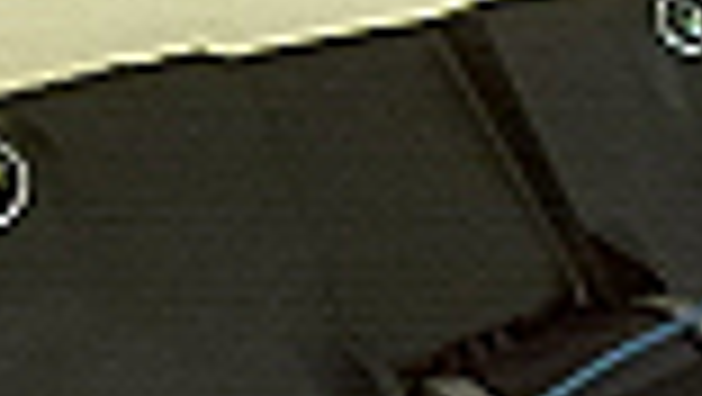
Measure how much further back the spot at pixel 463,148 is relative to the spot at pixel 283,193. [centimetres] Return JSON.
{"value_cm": 10}

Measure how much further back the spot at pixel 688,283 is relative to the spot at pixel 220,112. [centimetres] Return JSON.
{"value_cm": 7}

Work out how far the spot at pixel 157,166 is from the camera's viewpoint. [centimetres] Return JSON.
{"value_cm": 48}

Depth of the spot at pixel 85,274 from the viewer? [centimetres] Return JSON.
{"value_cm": 45}

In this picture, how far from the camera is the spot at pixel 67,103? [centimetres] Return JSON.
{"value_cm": 47}

